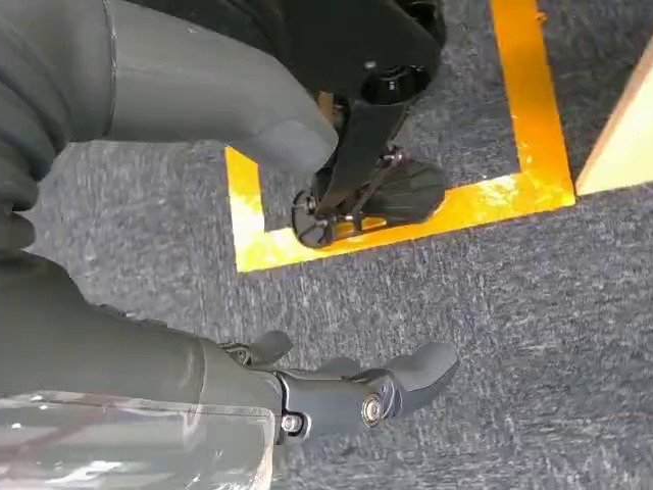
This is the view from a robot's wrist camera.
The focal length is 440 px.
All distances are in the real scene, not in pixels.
[INFO] the spot at pixel [298, 223] → the spot at pixel [177, 219] length: 26.7 centimetres
[INFO] the spot at pixel [583, 392] distance from lens: 56.7 centimetres
[INFO] the spot at pixel [579, 430] → the spot at pixel [546, 186] length: 33.1 centimetres
[INFO] closer one (the spot at pixel [177, 219], the spot at pixel [515, 235]): the spot at pixel [515, 235]
